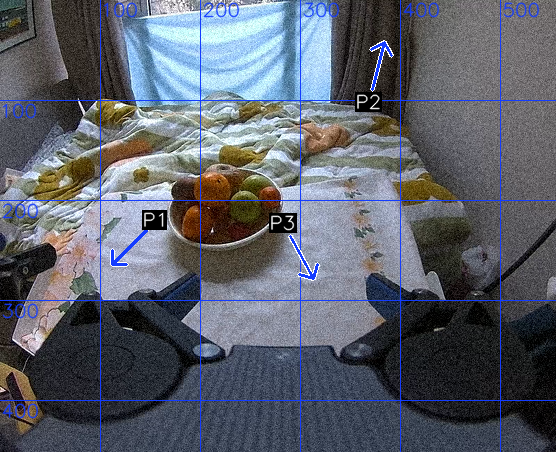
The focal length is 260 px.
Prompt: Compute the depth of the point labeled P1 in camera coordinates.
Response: 36.9 centimetres

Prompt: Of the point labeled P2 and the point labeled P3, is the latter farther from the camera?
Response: nope

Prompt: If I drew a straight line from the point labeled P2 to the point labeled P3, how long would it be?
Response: 137.5 centimetres

